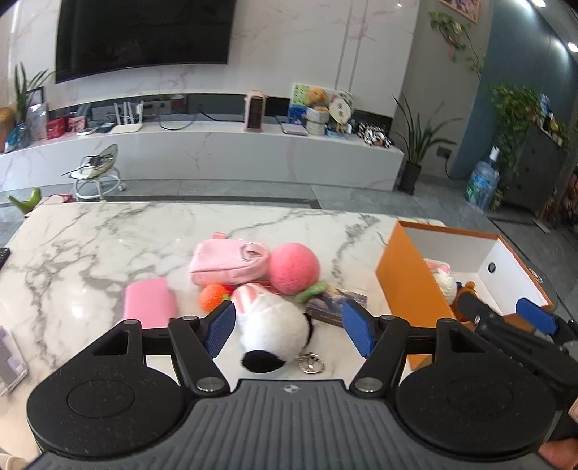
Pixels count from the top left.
Distance of the white plush toy located at x=269, y=327 relative to the pink ball located at x=294, y=268? I need it in centimeters. Roughly is fine. Return JSON.
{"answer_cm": 11}

From where this photo was taken, how far away is the spot at pixel x=264, y=350? I need it in centimeters. Roughly is fine. Return JSON.
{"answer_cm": 28}

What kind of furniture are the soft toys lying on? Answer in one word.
Table

How far does the white plush toy located at x=269, y=327 lie from the point of view of this shot? I need it in centimeters. Roughly is fine. Return JSON.
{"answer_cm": 29}

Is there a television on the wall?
Yes, there is a dark television screen on the wall.

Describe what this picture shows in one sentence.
A black two-fingered gripper reaches over a marble-patterned table holding a pile of soft toys, a pink item and an open box, with a TV and plants in the background.

